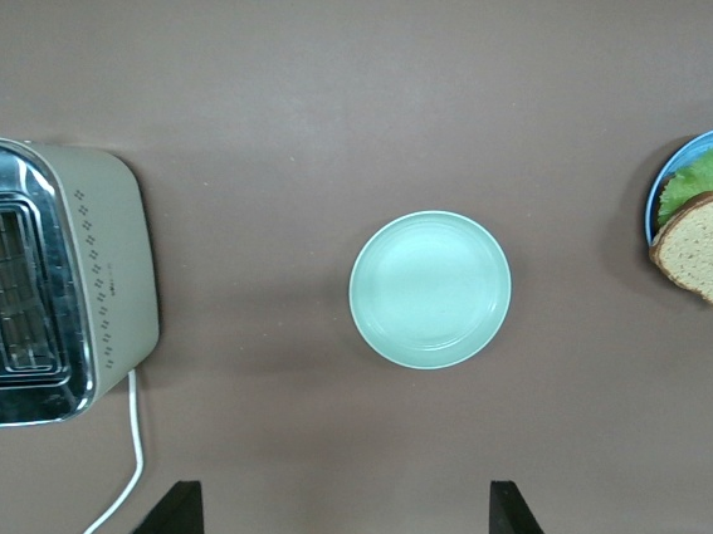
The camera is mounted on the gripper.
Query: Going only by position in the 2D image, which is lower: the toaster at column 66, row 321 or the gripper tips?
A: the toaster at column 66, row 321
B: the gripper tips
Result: B
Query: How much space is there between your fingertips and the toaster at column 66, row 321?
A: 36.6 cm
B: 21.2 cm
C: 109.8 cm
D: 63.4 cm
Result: A
